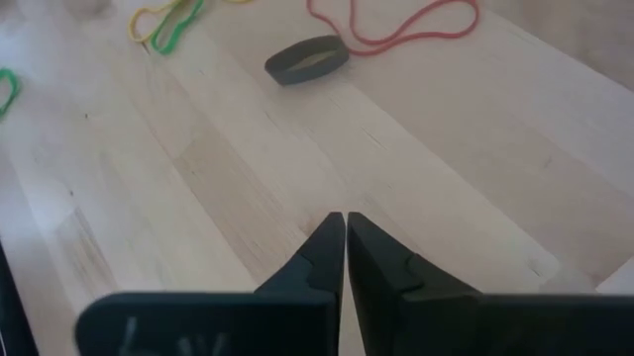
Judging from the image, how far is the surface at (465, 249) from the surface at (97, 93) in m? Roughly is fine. 0.35 metres
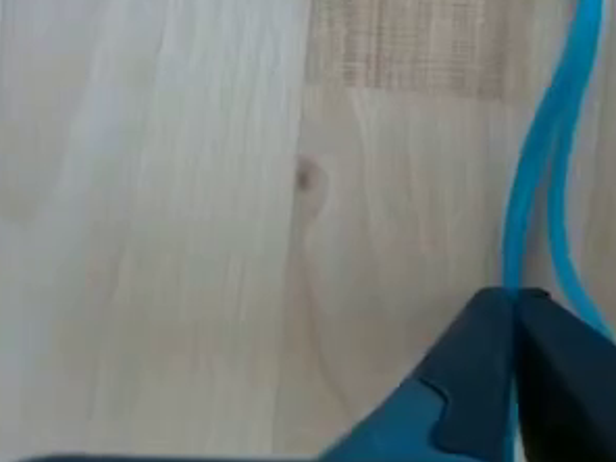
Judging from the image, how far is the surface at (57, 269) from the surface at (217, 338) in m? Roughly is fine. 0.02 metres
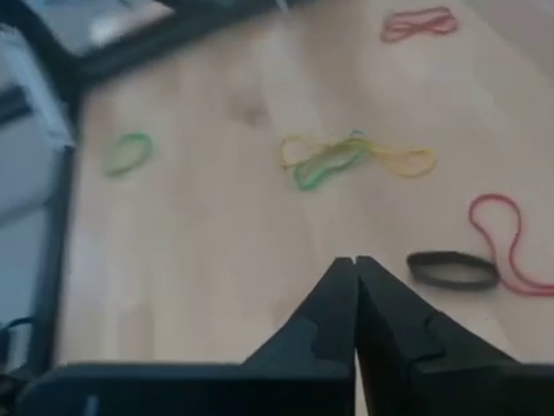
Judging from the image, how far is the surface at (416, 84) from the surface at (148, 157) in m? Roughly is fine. 0.29 metres
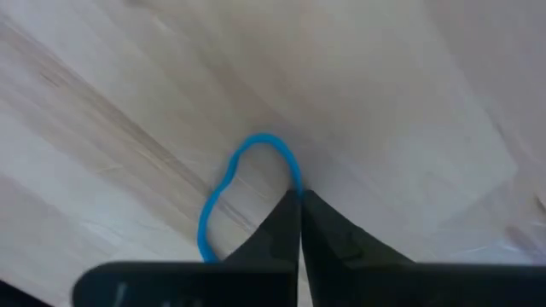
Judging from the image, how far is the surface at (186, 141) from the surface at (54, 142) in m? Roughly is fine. 0.04 metres
